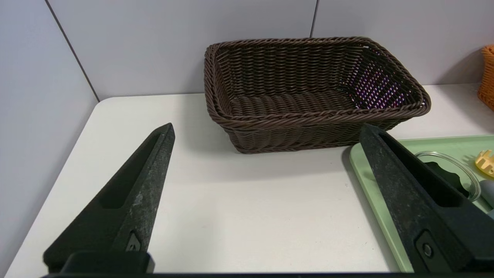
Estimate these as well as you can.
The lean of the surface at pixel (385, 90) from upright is 11°.
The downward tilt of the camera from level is 47°.
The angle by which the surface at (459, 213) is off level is 18°.
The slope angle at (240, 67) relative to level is 79°.
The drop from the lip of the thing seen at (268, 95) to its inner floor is 0.09 meters.
